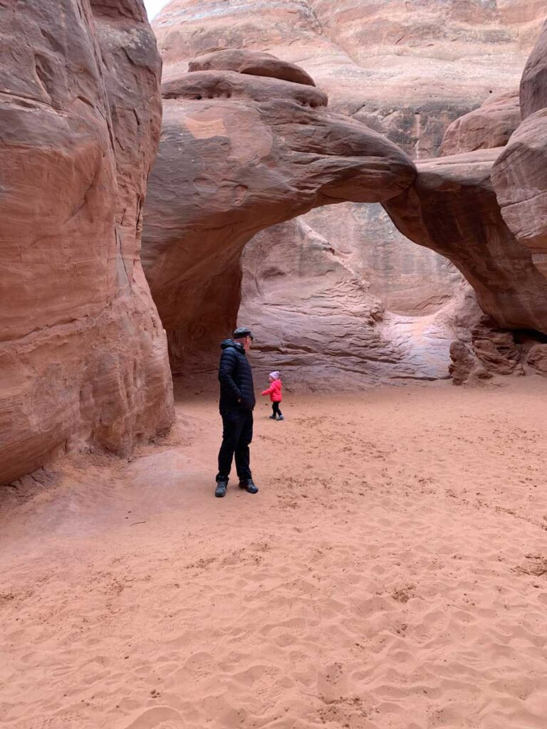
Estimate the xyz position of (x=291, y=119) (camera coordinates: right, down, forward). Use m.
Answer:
(0.36, -4.86, 11.56)

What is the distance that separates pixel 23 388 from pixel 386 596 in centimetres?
329

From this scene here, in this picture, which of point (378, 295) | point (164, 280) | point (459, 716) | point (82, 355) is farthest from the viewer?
point (378, 295)

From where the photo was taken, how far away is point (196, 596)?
3719 millimetres

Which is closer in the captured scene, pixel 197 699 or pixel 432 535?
pixel 197 699

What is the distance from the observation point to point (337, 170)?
11867 millimetres

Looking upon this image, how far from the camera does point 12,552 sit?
4238 millimetres

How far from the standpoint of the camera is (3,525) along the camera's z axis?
4566 mm

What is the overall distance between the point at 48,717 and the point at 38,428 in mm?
2776

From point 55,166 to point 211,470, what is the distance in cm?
338

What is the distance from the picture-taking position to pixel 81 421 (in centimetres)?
583

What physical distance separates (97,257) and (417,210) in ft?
31.4

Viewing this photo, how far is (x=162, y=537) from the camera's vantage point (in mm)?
4633

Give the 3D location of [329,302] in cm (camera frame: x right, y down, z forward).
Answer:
(171, -189, 1786)

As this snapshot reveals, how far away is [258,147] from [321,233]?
38.7ft

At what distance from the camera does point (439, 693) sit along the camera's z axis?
291cm

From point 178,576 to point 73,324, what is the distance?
2.73 m

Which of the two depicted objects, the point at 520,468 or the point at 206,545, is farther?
the point at 520,468

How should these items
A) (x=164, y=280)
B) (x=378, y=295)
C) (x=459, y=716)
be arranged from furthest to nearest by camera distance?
1. (x=378, y=295)
2. (x=164, y=280)
3. (x=459, y=716)

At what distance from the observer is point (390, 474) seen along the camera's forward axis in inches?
257

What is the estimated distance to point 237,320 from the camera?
1584 centimetres

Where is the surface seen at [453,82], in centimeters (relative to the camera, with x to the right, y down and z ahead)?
(766, -1203, 2486)

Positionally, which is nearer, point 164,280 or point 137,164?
point 137,164
